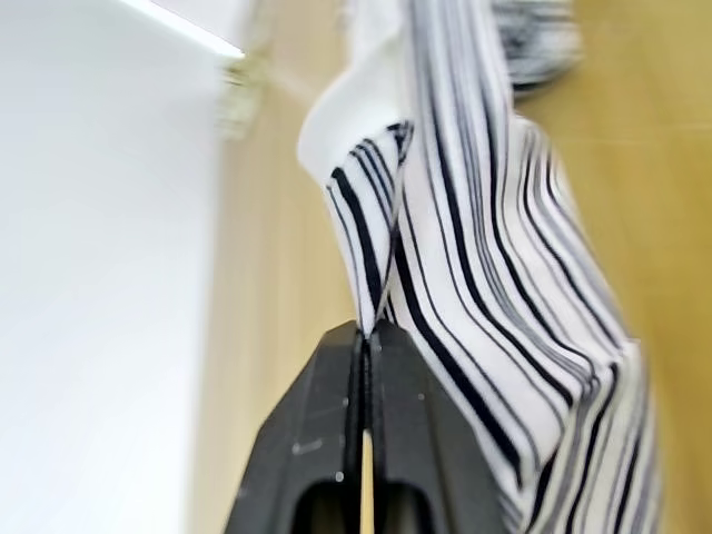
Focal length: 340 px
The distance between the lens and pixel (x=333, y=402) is 6.3 cm.
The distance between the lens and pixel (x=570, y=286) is 14.8 cm.
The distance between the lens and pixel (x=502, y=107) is 17.4 cm.
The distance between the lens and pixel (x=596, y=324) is 14.0 cm.
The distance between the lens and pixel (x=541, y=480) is 13.3 cm.
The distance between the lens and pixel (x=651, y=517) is 12.3 cm.
